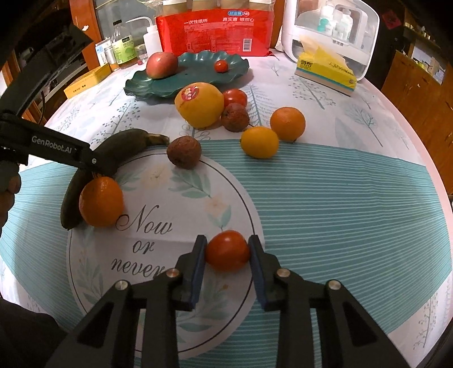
Compared with the yellow fruit at (x=198, y=102), does the red tomato at (x=227, y=253) need the focus ring turned more toward minimum focus? -> Yes
Sorting the red tomato at (x=227, y=253) and the yellow fruit at (x=198, y=102) by pixel row counted from the top, largest first, which ends up first in the list: the red tomato at (x=227, y=253) or the yellow fruit at (x=198, y=102)? -> The red tomato
If the yellow fruit at (x=198, y=102) were put where the red tomato at (x=227, y=253) is and the red tomato at (x=227, y=253) where the yellow fruit at (x=198, y=102) is, would the red tomato at (x=227, y=253) be moving away from the camera? -> Yes
